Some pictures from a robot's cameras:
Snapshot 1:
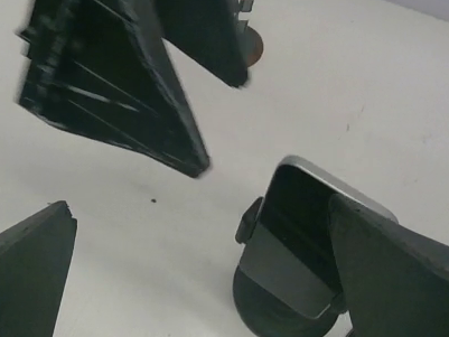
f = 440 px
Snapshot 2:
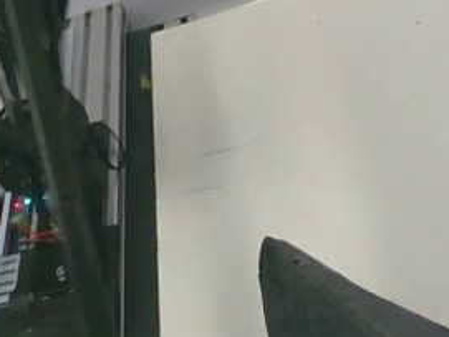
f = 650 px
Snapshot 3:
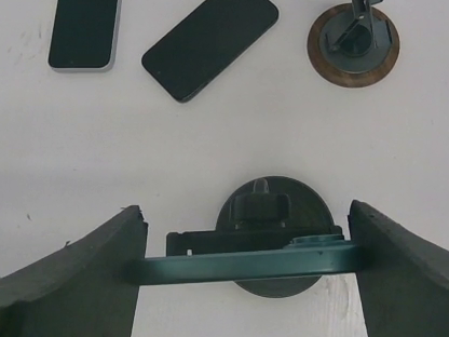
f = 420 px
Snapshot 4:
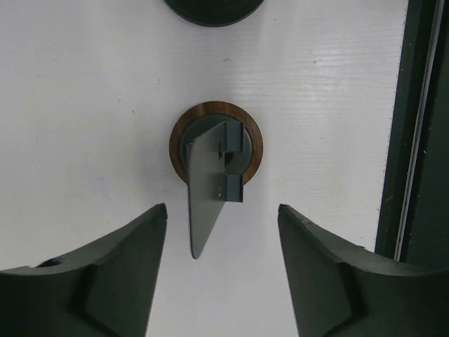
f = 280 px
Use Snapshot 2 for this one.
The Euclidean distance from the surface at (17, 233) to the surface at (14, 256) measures 1.1 inches.
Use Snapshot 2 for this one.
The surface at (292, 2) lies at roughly 29.1 inches from the camera.
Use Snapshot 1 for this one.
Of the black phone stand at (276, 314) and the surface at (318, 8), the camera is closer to the black phone stand at (276, 314).
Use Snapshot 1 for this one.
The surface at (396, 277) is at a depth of 3.9 inches.
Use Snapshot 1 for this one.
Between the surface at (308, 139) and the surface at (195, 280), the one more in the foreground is the surface at (195, 280).
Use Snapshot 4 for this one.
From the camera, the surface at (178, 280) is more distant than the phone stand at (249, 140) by 2.3 inches.
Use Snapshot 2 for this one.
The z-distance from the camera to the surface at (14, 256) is 23.7 inches.
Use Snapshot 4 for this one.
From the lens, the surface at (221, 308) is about 13.5 inches away.
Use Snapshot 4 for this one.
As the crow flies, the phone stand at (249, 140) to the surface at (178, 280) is 7.4 inches.
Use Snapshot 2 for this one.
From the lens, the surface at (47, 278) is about 22.3 inches away.
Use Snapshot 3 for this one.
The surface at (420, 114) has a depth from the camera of 15.9 inches.
